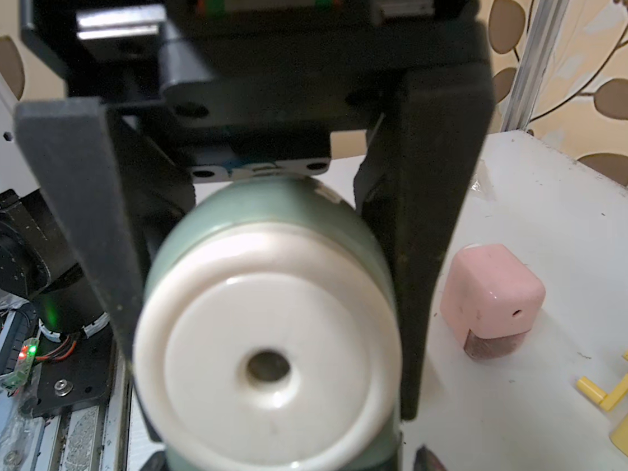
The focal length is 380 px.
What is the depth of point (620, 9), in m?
0.55
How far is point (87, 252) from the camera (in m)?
0.09
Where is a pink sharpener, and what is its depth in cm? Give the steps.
Location: (492, 300)
Edge pixels: (454, 335), (522, 263)
Size in pixels = √((522 - 454)² + (335 - 263)²) = 99 px
Actual size ≈ 8.4 cm
Distance from the camera = focal length · actual size / size in pixels = 380 · 8.4 / 99 = 32.2 cm
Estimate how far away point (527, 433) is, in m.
0.30
